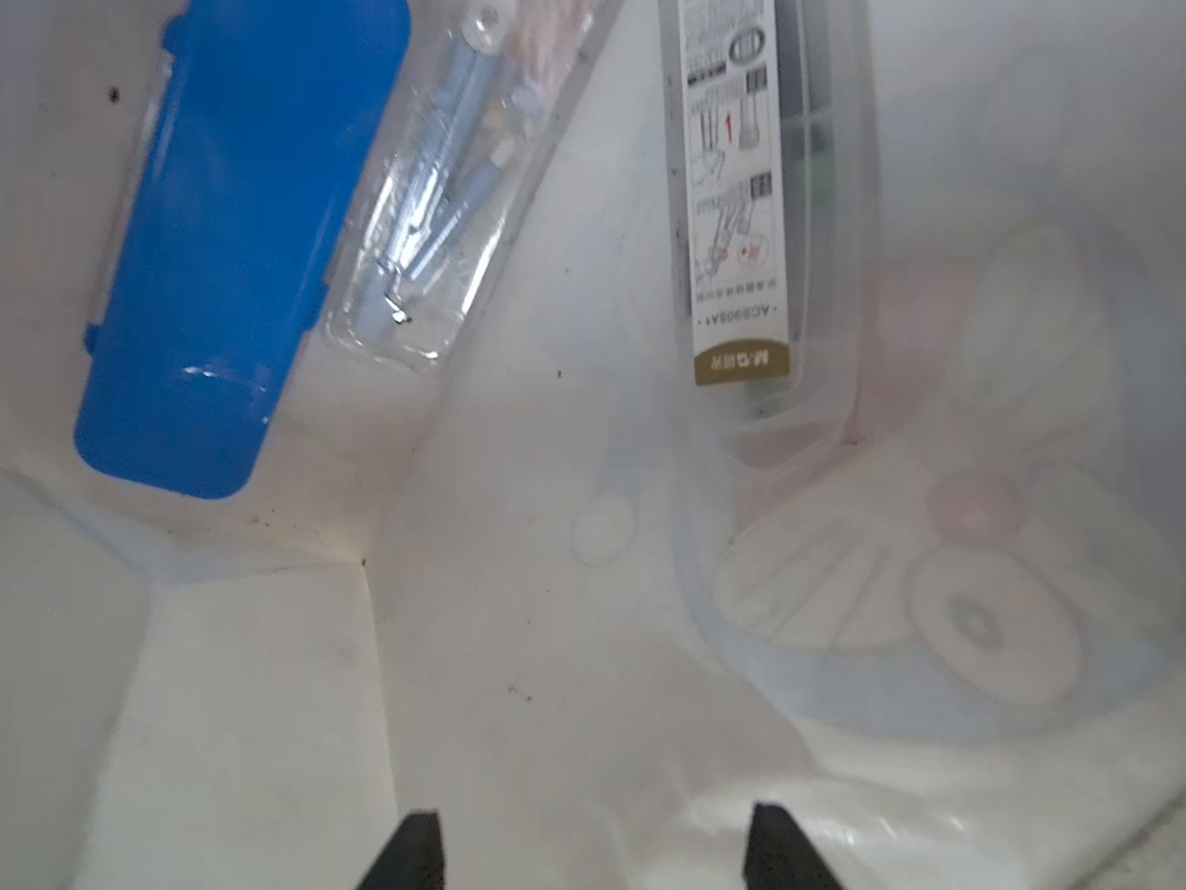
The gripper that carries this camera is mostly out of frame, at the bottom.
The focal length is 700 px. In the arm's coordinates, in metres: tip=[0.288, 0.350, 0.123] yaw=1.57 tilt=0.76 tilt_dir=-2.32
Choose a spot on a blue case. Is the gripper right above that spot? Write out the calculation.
Blue case: pixel (233, 194)
Where the gripper would land: (813, 685)
Error right in the image ≈ -0.162 m
Error up in the image ≈ 0.134 m
Image right, in the arm's axes = (cos(yaw), sin(yaw)) = (cos(1.57), sin(1.57)) = (0.001, 1.000)
Image up, in the arm's axes = (-sin(yaw), cos(yaw)) = (-1.000, 0.001)
Move = error right · image right + error up · image up = -0.162 · (0.001, 1.000) + 0.134 · (-1.000, 0.001) = (-0.134, -0.162) m
Goal = tip + move = (0.288, 0.350) + (-0.134, -0.162) = (0.154, 0.188) m
Distance to move = √((-0.134)² + (-0.162)²) = 0.210 m
Lined up (within 0.02 m)? 0.210 ≥ 0.02, so no
